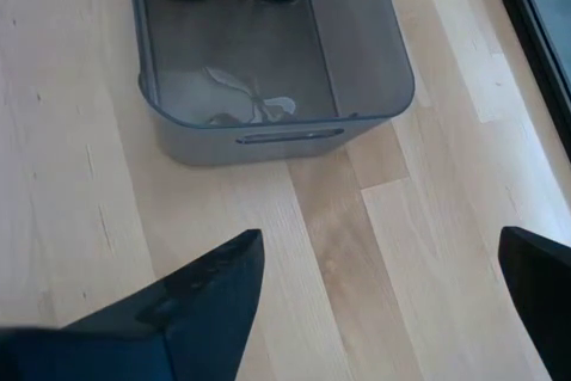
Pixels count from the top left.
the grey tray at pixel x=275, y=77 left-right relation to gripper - left
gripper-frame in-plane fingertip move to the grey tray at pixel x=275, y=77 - left: 2.3 inches, then up: 1.2 inches
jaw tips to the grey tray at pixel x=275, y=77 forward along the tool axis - 7.4 inches
